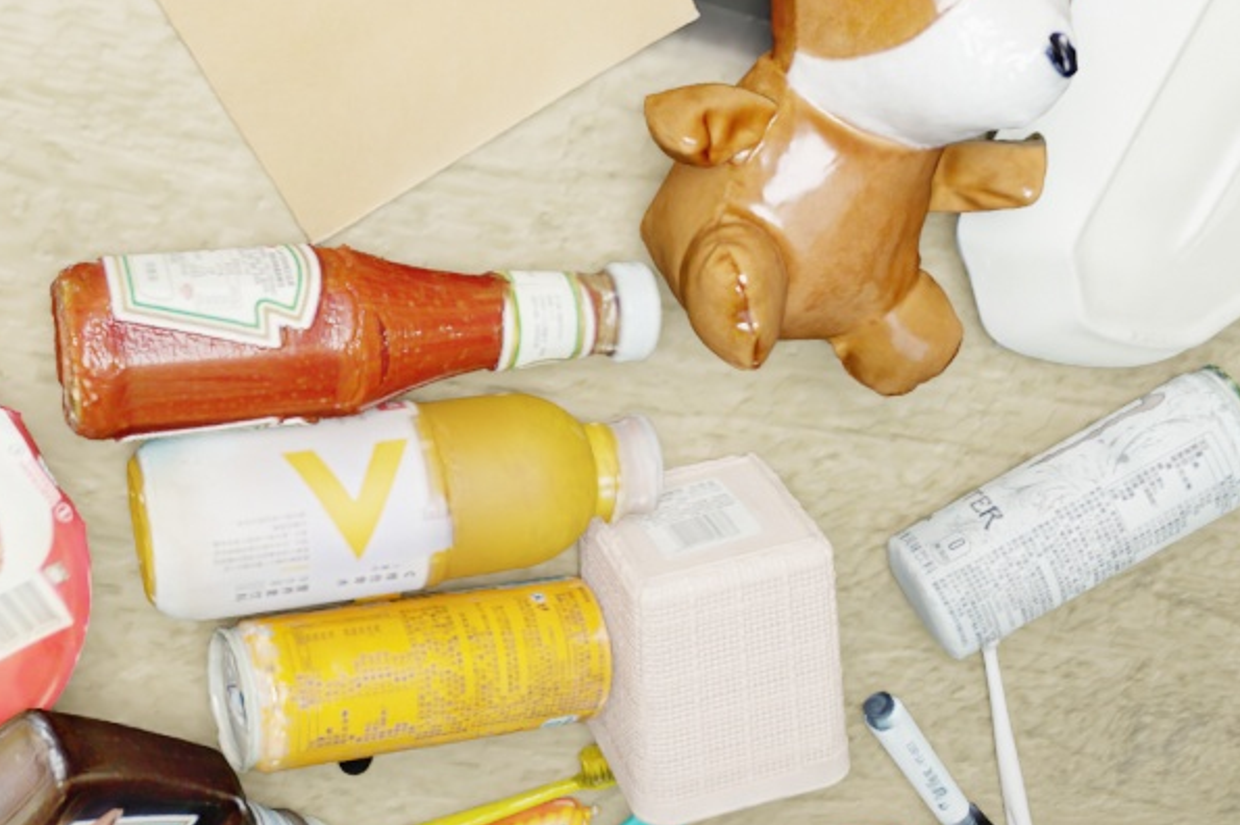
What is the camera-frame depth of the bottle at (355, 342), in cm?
64.8
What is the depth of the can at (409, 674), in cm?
72.2
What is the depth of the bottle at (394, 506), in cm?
68.5
